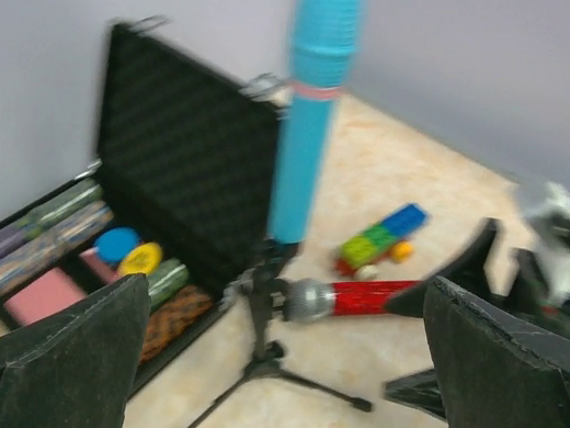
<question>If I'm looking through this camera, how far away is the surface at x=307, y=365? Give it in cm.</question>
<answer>53</answer>
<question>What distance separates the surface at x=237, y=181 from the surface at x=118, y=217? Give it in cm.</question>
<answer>19</answer>
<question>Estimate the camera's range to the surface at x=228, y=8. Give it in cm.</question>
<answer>73</answer>
